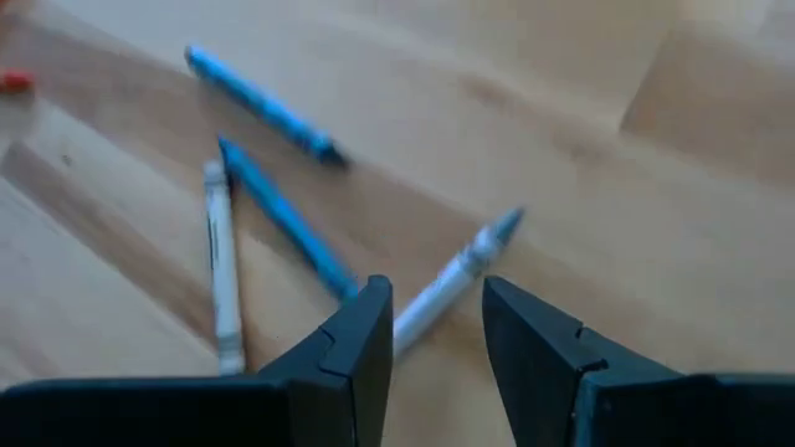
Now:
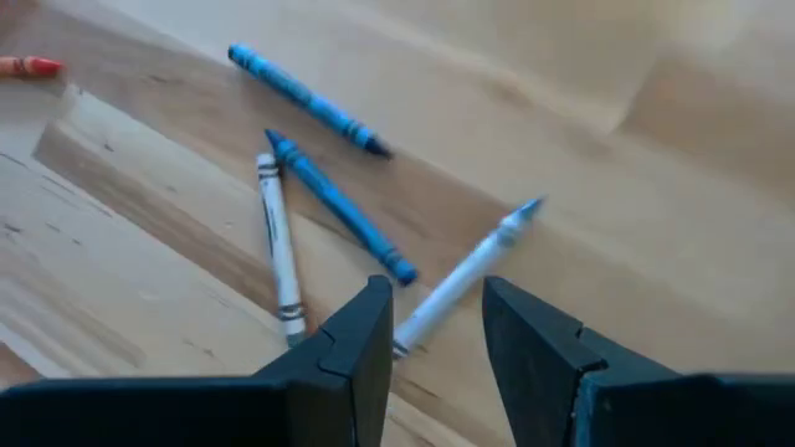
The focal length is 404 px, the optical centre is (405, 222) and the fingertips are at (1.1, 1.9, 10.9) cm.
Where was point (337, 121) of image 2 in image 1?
[291, 127]
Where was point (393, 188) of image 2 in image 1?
[350, 200]
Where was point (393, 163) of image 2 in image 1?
[352, 172]
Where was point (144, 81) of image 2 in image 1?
[108, 92]
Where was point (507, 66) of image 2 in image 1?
[488, 63]
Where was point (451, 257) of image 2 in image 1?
[411, 281]
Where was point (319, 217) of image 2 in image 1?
[267, 235]
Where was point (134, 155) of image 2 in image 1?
[90, 169]
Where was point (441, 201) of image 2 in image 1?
[404, 215]
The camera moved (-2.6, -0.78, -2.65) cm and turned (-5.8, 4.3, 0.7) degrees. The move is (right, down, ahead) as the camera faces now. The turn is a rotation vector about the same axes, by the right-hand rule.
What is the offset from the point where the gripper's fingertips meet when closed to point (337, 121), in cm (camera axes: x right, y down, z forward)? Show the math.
Match in image 1: (291, 127)
Lens distortion: small
Without the rotation = (291, 127) rotated by (5.8, -4.3, -0.7) degrees = (252, 81)
Shift in x = 252 - 337 = -85 px
Pixels from centre = 252 - 405 = -153 px
Depth = (focal length * move right - pixels from centre * move ahead) / shift = (404 * (-2.6) - (-153) * (-2.65)) / (-85) = (-1050.4 - 405.45) / (-85) = -1455.85 / (-85) = 17.1 cm
Right of the camera = (x - centre x) * depth / focal length = (337 - 405) * 17.1 / 404 = -2.9 cm
Down from the camera = (y - centre y) * depth / focal length = (121 - 222) * 17.1 / 404 = -4.3 cm
From the fingertips = (right, down, depth) - fingertips = (-2.9, -4.3, 17.1) - (1.1, 1.9, 10.9) = (-4.0, -6.2, 6.2) cm
Between the fingers? no
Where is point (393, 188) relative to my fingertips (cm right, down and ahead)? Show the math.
Match in image 1: (350, 200)
Lens distortion: small
Without the rotation = (350, 200) rotated by (5.8, -4.3, -0.7) degrees = (317, 159)
Shift in x = 317 - 393 = -76 px
Pixels from centre = 317 - 405 = -88 px
Depth = (focal length * move right - pixels from centre * move ahead) / shift = (404 * (-2.6) - (-88) * (-2.65)) / (-76) = (-1050.4 - 233.2) / (-76) = -1283.6 / (-76) = 16.9 cm
Right of the camera = (x - centre x) * depth / focal length = (393 - 405) * 16.9 / 404 = -0.5 cm
Down from the camera = (y - centre y) * depth / focal length = (188 - 222) * 16.9 / 404 = -1.4 cm
From the fingertips = (right, down, depth) - fingertips = (-0.5, -1.4, 16.9) - (1.1, 1.9, 10.9) = (-1.6, -3.3, 6.0) cm
Between the fingers? no
